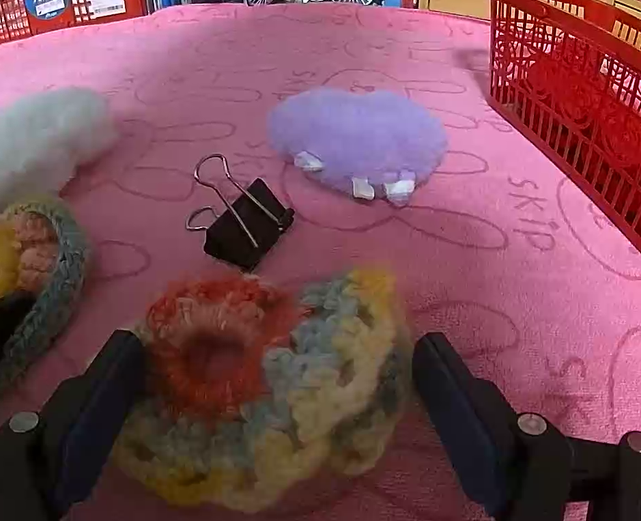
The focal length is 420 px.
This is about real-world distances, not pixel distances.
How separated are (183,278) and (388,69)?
0.23 metres

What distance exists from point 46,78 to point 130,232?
0.29 metres

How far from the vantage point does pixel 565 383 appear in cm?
11.7

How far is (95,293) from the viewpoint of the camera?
0.14 metres

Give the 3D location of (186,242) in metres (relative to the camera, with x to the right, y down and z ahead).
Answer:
(-0.052, -0.007, 0.157)

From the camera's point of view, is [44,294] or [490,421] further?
[44,294]

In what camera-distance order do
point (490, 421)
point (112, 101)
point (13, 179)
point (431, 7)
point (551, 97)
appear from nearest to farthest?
point (490, 421) < point (13, 179) < point (551, 97) < point (112, 101) < point (431, 7)

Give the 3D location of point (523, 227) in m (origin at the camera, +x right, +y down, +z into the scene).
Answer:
(0.090, -0.013, 0.168)

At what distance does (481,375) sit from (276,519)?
0.07 m

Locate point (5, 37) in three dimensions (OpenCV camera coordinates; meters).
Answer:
(-0.535, -0.379, 0.489)

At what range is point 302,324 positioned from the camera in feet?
0.34

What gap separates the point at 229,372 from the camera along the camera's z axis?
103mm

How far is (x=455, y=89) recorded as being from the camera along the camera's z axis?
0.27 m

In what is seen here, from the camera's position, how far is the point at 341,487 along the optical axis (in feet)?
0.32

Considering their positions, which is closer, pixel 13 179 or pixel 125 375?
pixel 125 375

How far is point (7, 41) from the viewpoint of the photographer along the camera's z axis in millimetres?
495

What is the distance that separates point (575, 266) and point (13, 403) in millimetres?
216

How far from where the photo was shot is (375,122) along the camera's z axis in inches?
6.21

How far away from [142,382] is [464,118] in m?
0.23

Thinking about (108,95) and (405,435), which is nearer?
(405,435)

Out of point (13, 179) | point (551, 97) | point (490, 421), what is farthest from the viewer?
point (551, 97)

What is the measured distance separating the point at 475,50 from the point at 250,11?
0.850 ft

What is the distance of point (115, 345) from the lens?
96 mm
